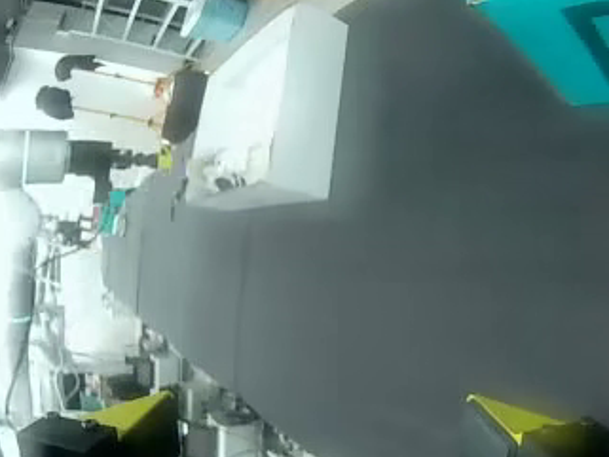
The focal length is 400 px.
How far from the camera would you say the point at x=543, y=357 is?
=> 27.1 centimeters.
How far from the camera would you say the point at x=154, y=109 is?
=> 452.9 centimeters.
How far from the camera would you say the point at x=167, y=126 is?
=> 149.6 centimeters.
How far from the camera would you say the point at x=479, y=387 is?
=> 31.6 centimeters.
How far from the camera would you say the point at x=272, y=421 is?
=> 60.8 centimeters.
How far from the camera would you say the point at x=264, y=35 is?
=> 63.0 centimeters.
